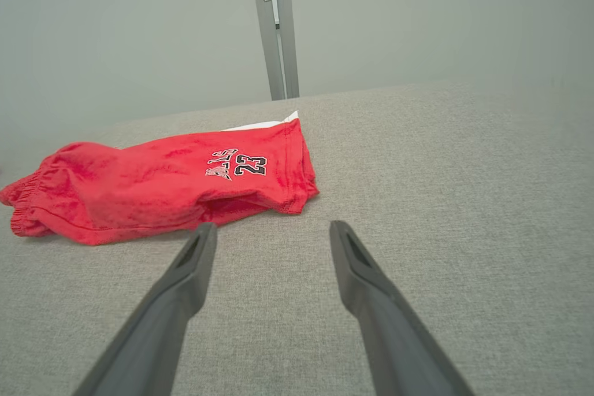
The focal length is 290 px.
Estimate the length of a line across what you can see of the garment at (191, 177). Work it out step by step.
True size ≈ 30.8 cm
Edge pixels: (10, 205), (309, 159)
Size in pixels = √((309 - 10)² + (205 - 159)²) = 303 px
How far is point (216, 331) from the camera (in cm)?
19.4
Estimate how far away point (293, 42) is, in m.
0.68
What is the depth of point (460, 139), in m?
0.29
